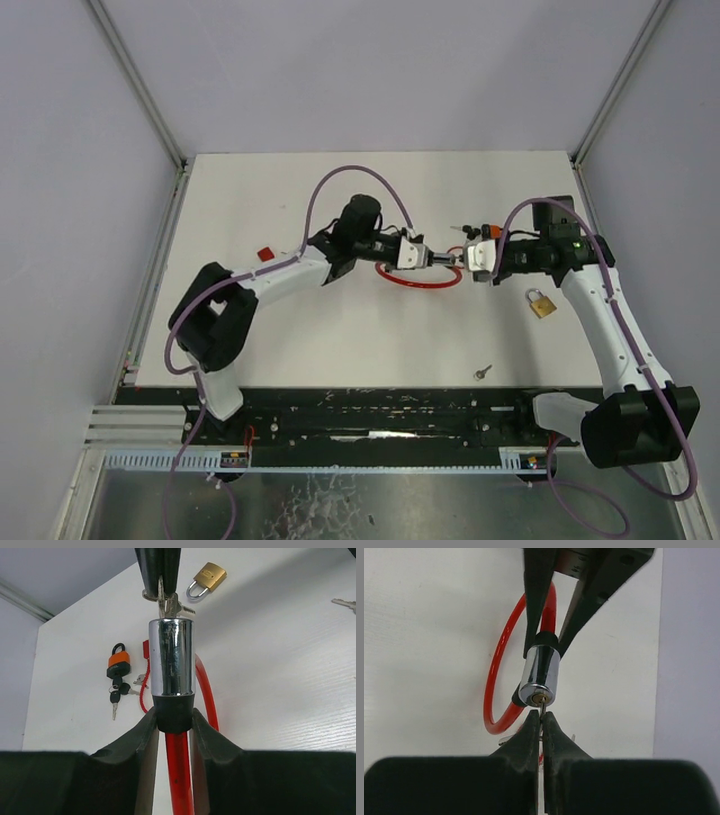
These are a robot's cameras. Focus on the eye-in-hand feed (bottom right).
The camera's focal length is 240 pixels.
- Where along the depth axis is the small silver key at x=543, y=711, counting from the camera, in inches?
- ~5.8 in
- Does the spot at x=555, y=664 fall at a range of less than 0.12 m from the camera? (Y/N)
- N
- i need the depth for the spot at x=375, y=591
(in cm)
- ~28.1 cm
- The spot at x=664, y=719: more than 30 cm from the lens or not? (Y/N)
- Y
